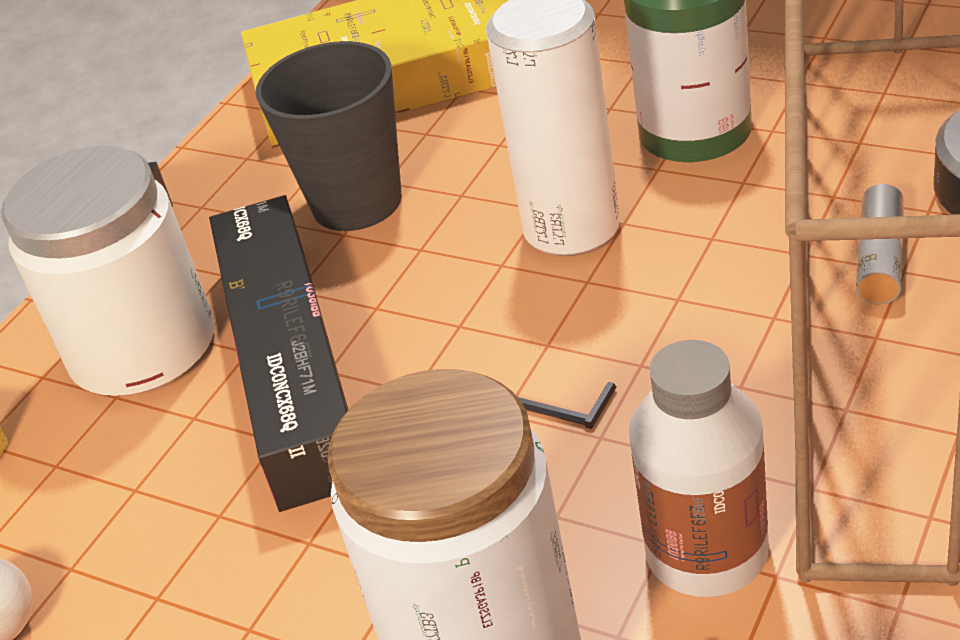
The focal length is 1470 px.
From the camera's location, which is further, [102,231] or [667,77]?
[667,77]

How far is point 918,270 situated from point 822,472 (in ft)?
0.469

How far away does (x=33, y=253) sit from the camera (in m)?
0.697

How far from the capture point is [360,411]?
50.5 cm

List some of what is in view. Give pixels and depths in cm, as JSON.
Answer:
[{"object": "jar", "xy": [450, 512], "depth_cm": 46.6}, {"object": "battery", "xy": [880, 253], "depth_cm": 71.2}]

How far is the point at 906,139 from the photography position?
81.0 cm

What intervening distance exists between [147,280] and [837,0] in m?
0.479

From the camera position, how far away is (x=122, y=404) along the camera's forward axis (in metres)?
0.752

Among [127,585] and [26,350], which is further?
[26,350]

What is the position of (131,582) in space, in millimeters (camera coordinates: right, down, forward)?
(-157, 118, 661)

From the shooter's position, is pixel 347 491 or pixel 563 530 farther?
pixel 563 530

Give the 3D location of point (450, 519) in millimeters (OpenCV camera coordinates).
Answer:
(-9, 64, 468)

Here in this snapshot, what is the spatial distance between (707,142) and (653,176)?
3.5 centimetres

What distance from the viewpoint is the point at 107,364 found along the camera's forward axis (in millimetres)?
734

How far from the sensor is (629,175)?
2.713ft

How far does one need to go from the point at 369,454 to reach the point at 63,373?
13.52 inches

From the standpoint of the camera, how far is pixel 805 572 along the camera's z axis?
0.596m

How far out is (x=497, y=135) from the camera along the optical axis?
87.8cm
